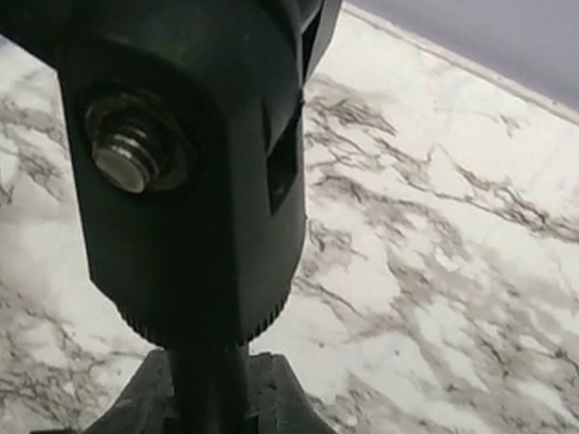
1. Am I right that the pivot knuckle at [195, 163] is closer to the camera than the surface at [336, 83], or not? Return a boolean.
True
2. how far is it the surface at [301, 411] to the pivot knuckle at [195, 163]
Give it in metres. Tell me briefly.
roughly 0.052 meters
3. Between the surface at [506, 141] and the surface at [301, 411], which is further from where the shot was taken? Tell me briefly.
The surface at [506, 141] is farther.
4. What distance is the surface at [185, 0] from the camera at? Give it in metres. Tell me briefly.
Its depth is about 0.068 meters.
